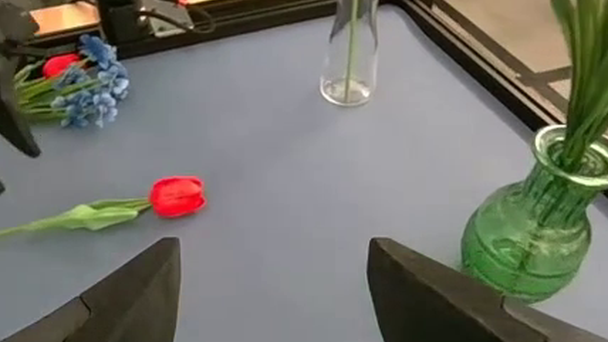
Between the spot at pixel (591,40) and the spot at pixel (242,48), the greater distance from the camera belongs to the spot at pixel (242,48).
The spot at pixel (149,205) is at a depth of 39.6 centimetres.
A straight line from the spot at pixel (181,94) to the spot at pixel (149,205) would be 17.2 centimetres long.
The spot at pixel (296,203) is at a depth of 41.5 centimetres.
The difference in camera distance, the spot at pixel (306,193) minus the spot at pixel (44,322), is 36.4 centimetres.
In the real scene, the spot at pixel (296,203) and the spot at pixel (242,48) are separated by 26.5 centimetres, point to point.
